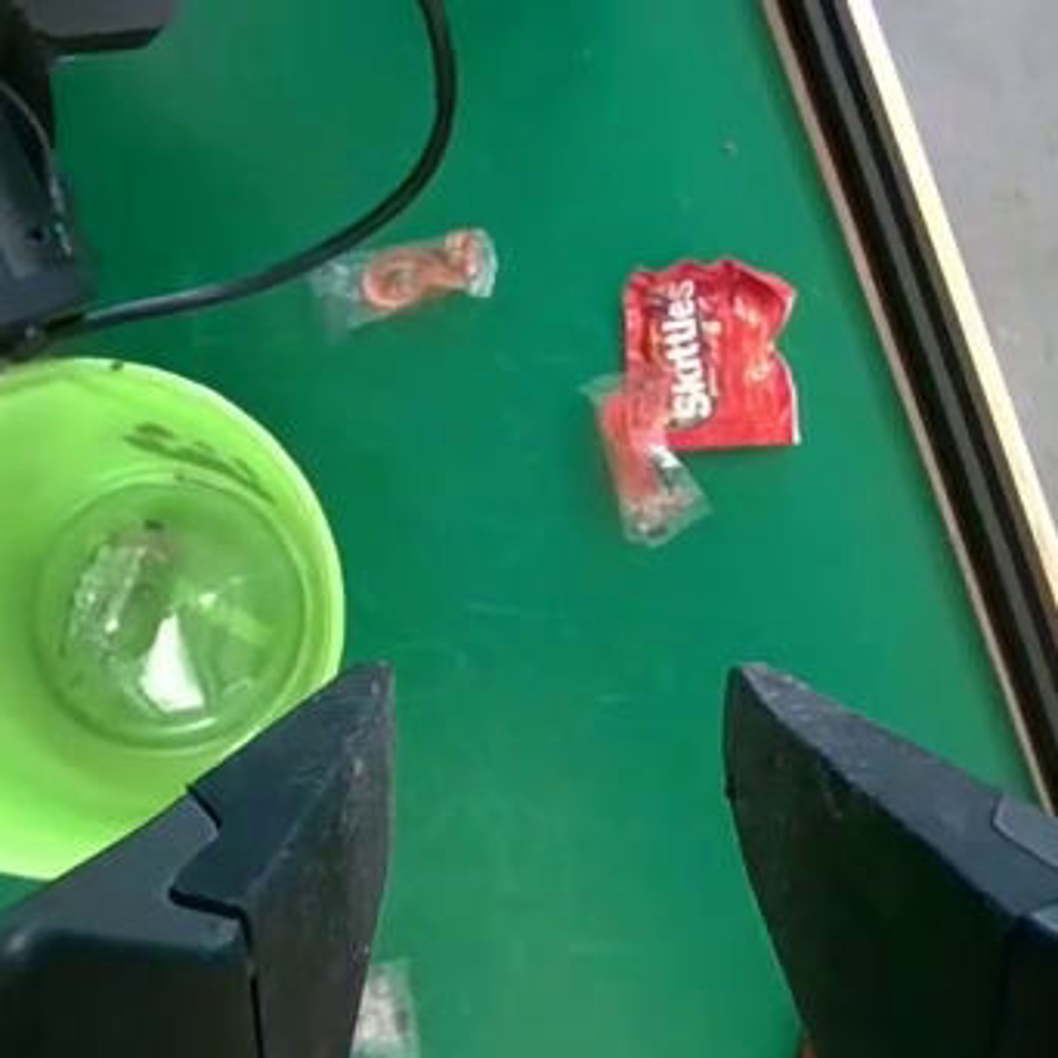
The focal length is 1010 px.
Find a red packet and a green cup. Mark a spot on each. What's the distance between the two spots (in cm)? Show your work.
Red packet: pixel (703, 307), depth ≈ 41.0 cm
Green cup: pixel (85, 447), depth ≈ 34.6 cm
Difference across the image ≈ 23.6 cm
Depth difference = 41.0 − 34.6 = 6.4 cm
Total distance = √(difference across the image² + depth difference²) = √(23.6² + 6.4²) = 24.5 cm
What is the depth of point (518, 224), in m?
0.418
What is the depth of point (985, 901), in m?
0.061
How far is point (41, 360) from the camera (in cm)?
28.6
